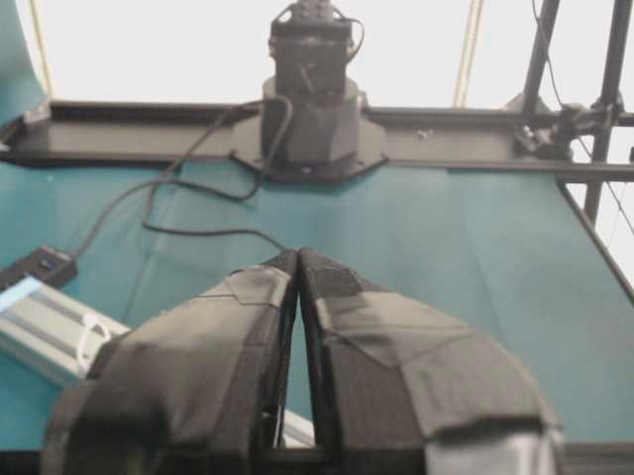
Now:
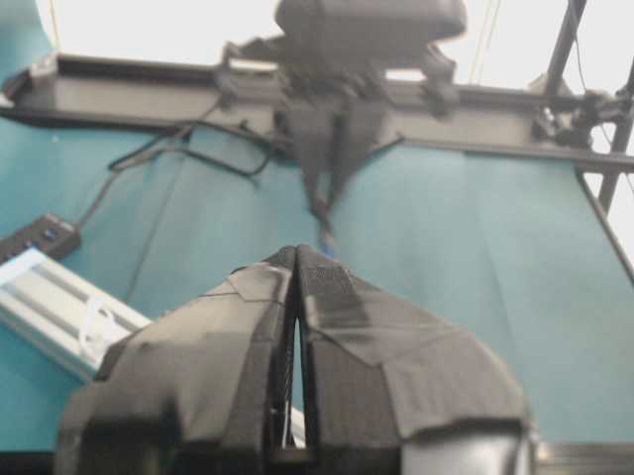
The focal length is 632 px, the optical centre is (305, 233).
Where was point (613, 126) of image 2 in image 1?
[591, 138]
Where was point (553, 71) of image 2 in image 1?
[529, 90]
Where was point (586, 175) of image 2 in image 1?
[569, 185]
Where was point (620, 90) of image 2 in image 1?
[595, 103]
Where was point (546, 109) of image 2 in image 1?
[525, 127]
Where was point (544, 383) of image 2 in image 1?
[539, 380]
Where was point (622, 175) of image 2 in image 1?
[604, 184]
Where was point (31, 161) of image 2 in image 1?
[27, 199]
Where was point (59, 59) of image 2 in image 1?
[52, 105]
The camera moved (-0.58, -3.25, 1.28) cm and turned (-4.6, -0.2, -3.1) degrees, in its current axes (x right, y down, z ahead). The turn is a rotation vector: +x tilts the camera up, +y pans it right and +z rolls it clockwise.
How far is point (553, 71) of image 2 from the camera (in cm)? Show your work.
Match in image 1: (529, 90)
Lens distortion: small
Corrected for the turn = (529, 90) rotated by (4.6, 0.2, 3.1) degrees = (545, 48)
Shift in y = 48 - 71 = -23 px
Pixels from centre = 48 - 233 = -185 px
Depth = (focal length * move down - pixels from centre * move ahead) / shift = (632 * (-3.25) - (-185) * 1.28) / (-23) = (-2054 - (-236.8)) / (-23) = -1817.2 / (-23) = 79.0 cm
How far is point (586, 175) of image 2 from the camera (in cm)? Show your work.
Match in image 1: (569, 185)
Lens distortion: small
Corrected for the turn = (569, 185) rotated by (4.6, 0.2, 3.1) degrees = (577, 148)
Shift in y = 148 - 175 = -27 px
Pixels from centre = 148 - 233 = -85 px
Depth = (focal length * move down - pixels from centre * move ahead) / shift = (632 * (-3.25) - (-85) * 1.28) / (-27) = (-2054 - (-108.8)) / (-27) = -1945.2 / (-27) = 72.0 cm
